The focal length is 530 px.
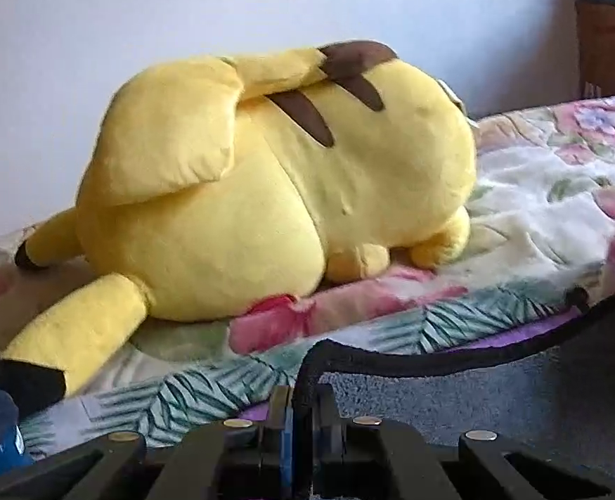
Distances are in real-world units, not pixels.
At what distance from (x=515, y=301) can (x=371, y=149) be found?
0.18 m

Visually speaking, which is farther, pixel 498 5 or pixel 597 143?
pixel 498 5

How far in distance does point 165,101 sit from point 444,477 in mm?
365

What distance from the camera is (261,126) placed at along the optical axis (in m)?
0.44

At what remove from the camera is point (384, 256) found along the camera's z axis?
479 millimetres

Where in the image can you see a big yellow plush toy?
[273, 204]

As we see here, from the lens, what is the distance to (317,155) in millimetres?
442

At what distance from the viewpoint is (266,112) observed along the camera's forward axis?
1.463ft

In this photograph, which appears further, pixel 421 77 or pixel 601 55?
pixel 601 55

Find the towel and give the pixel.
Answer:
(548, 408)

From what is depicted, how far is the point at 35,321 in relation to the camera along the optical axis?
34.3cm

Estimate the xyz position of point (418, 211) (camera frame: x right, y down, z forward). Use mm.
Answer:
(100, -35, 465)

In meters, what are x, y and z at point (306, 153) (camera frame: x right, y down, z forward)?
(-0.001, -0.082, 0.440)

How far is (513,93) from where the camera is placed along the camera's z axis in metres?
1.55

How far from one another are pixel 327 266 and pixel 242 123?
0.15m

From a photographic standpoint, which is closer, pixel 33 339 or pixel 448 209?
pixel 33 339

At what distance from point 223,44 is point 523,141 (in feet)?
2.87

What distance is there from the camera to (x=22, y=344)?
1.069ft

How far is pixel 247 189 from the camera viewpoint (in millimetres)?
411
